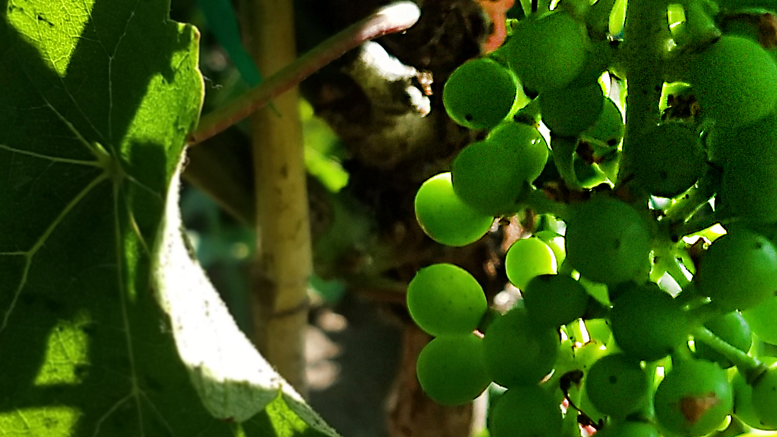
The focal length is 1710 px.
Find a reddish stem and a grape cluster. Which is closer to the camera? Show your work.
Reddish stem: pixel (307, 66), depth: about 18.9 cm
Grape cluster: pixel (643, 232), depth: about 15.9 cm
Depths: 15.9 < 18.9
Answer: grape cluster
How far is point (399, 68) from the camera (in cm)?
20.9
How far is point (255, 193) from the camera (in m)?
0.231
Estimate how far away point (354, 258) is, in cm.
23.3
